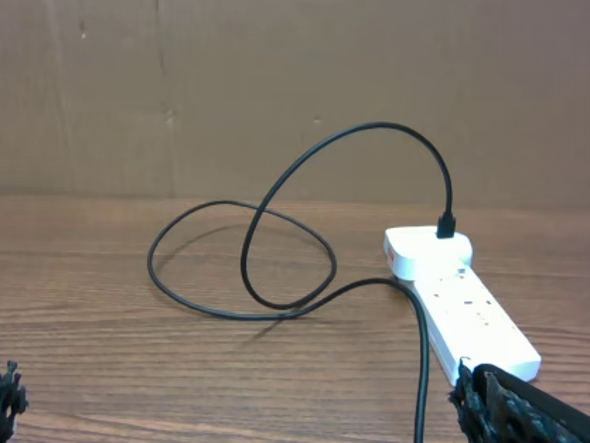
distance point (x=402, y=27) and point (x=297, y=193)
Report lengths in inches. Number only.
Answer: 9.4
distance point (x=2, y=348) and point (x=525, y=171)
Report lengths in inches. Number only.
Answer: 24.3
distance point (x=249, y=214) and point (x=109, y=256)
Report lengths in inches. Number only.
Answer: 7.3
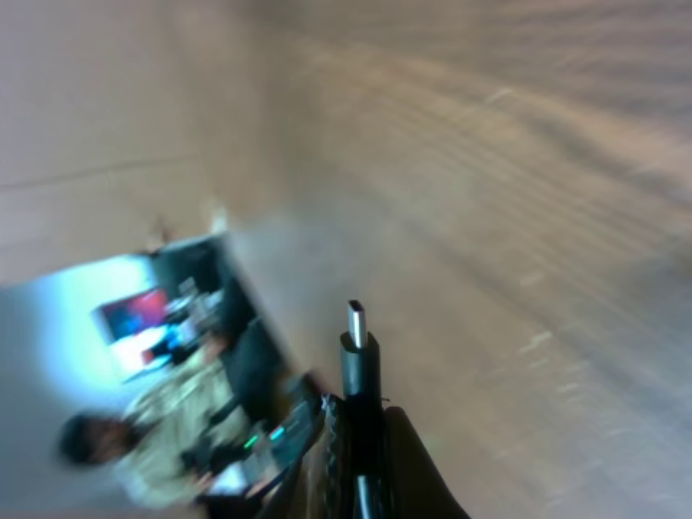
distance point (x=257, y=287) and point (x=84, y=293)
Report lengths in inches. Number only.
Answer: 109.5
distance point (x=624, y=483) and point (x=26, y=297)
Report lengths in inches. Number only.
Answer: 136.4
distance point (x=104, y=332) and point (x=28, y=488)
Report lengths in inches. Number only.
Answer: 37.7
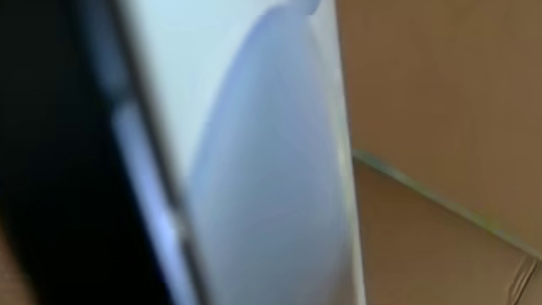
distance point (x=534, y=19) and point (x=401, y=9)
Report lengths in inches. Number only.
Answer: 4.6
distance point (x=490, y=285) and point (x=529, y=297)
Report lengths in inches. Number only.
Answer: 2.6
distance point (x=423, y=258) and point (x=364, y=139)
Report lengths in inches. Number only.
Answer: 9.9
